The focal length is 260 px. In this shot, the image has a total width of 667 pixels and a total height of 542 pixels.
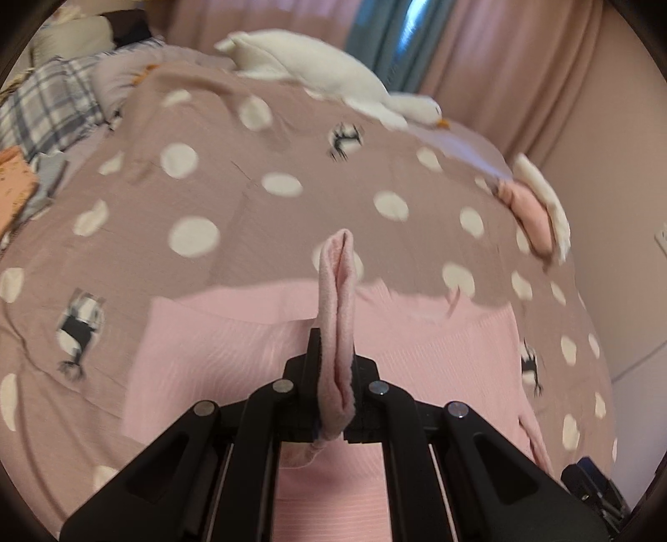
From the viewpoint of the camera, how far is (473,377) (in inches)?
10.25

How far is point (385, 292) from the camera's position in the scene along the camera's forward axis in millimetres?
316

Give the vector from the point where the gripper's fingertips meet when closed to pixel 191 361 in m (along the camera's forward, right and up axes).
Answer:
(0.062, -0.126, -0.044)

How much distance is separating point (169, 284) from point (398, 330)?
26.4 cm

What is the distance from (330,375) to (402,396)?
0.96 inches

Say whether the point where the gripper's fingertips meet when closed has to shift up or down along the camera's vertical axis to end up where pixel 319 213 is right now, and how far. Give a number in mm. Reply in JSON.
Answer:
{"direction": "up", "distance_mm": 128}

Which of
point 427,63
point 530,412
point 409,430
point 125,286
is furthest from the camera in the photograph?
point 427,63

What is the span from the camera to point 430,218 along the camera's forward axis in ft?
1.539

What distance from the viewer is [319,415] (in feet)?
0.232

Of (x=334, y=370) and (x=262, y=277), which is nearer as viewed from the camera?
(x=334, y=370)

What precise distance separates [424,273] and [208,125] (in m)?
0.469

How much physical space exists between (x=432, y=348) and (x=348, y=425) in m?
0.242

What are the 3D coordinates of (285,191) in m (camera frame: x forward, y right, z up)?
(0.405, -0.081, 0.135)

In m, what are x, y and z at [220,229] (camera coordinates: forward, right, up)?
(0.314, -0.151, 0.058)

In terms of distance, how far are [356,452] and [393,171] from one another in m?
0.485

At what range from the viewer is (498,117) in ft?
3.186

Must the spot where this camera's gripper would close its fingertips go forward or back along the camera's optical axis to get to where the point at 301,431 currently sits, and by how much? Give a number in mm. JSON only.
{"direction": "back", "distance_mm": 66}

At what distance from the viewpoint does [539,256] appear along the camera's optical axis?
1.758ft

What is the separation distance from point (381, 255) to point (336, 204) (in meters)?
0.122

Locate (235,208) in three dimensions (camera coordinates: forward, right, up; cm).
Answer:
(34.7, -14.4, 9.4)

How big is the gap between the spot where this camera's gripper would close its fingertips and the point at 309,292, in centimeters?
15.5

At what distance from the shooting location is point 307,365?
0.087 meters

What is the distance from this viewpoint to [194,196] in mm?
338

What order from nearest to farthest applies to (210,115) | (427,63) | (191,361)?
(191,361) → (210,115) → (427,63)

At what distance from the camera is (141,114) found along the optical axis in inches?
13.56
